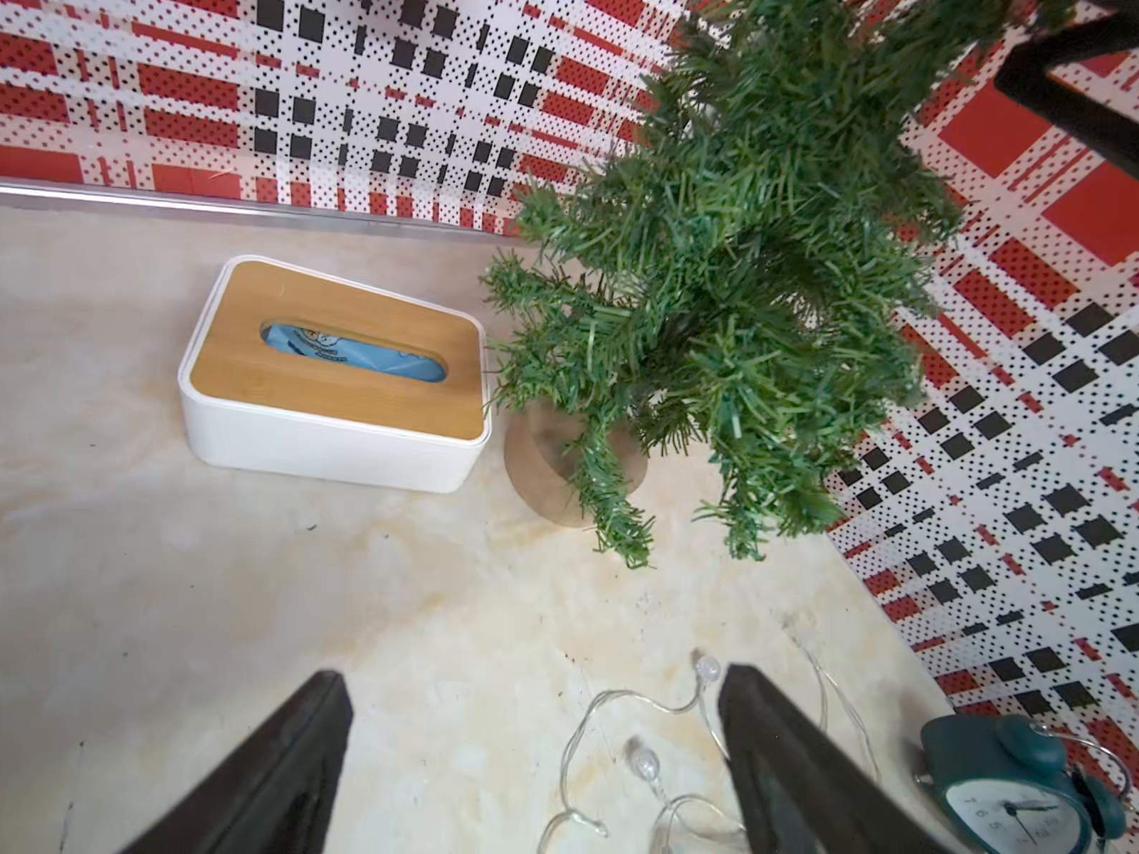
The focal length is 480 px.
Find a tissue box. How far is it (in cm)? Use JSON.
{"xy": [291, 413], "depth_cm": 27.3}
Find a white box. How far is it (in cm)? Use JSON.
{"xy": [243, 434], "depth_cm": 27.7}
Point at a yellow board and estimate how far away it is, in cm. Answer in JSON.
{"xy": [243, 371], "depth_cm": 27.6}
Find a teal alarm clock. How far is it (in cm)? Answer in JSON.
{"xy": [1007, 787], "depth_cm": 34.6}
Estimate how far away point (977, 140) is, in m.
0.447
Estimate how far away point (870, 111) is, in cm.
20.0
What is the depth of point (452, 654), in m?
0.294
